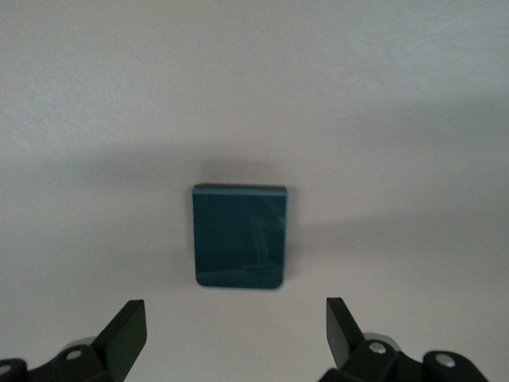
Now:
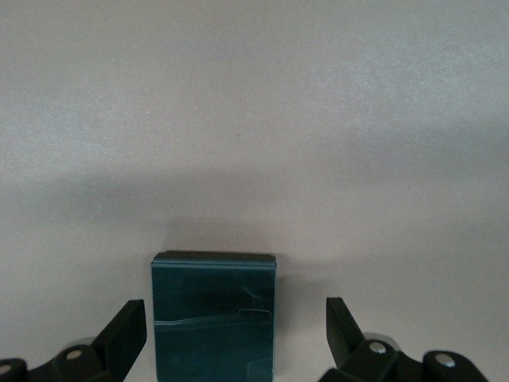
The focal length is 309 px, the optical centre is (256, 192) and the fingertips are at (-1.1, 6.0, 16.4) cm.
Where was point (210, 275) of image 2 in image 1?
[237, 199]
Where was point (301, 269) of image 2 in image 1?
[307, 197]
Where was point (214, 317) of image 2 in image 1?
[239, 231]
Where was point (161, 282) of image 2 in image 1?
[199, 205]
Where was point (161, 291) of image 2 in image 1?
[199, 212]
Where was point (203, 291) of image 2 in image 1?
[232, 211]
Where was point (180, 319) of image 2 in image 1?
[213, 233]
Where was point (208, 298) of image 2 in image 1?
[235, 216]
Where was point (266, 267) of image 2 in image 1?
[279, 193]
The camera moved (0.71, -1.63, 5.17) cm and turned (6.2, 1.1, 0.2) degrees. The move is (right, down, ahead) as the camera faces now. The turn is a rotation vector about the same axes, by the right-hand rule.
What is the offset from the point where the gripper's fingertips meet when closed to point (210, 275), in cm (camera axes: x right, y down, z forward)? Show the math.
In image 1: (237, 199)
Lens distortion: small
Without the rotation = (237, 199) rotated by (-6.2, -1.1, -0.2) degrees = (231, 233)
Shift in y = 233 - 275 = -42 px
Pixels from centre = 233 - 192 = 41 px
Depth = (focal length × move down - pixels from centre × move ahead) / shift = (309 × (-1.63) - 41 × 5.17) / (-42) = (-503.67 - 211.97) / (-42) = -715.64 / (-42) = 17.0 cm
Right of the camera = (x - centre x) × depth / focal length = (210 - 256) × 17.0 / 309 = -2.5 cm
Down from the camera = (y - centre y) × depth / focal length = (275 - 192) × 17.0 / 309 = 4.6 cm
Offset = (right, down, depth) - fingertips = (-2.5, 4.6, 17.0) - (-1.1, 6.0, 16.4) = (-1.4, -1.4, 0.6) cm
Is that point where the fingertips would close? maybe
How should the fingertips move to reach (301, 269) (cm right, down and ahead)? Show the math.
In image 1: (307, 197)
Lens distortion: small
Without the rotation = (307, 197) rotated by (-6.2, -1.1, -0.2) degrees = (301, 230)
Shift in y = 230 - 269 = -39 px
Pixels from centre = 230 - 192 = 38 px
Depth = (focal length × move down - pixels from centre × move ahead) / shift = (309 × (-1.63) - 38 × 5.17) / (-39) = (-503.67 - 196.46) / (-39) = -700.13 / (-39) = 18.0 cm
Right of the camera = (x - centre x) × depth / focal length = (301 - 256) × 18.0 / 309 = 2.6 cm
Down from the camera = (y - centre y) × depth / focal length = (269 - 192) × 18.0 / 309 = 4.5 cm
Offset = (right, down, depth) - fingertips = (2.6, 4.5, 18.0) - (-1.1, 6.0, 16.4) = (3.7, -1.5, 1.6) cm
Is that point where the fingertips would close? no
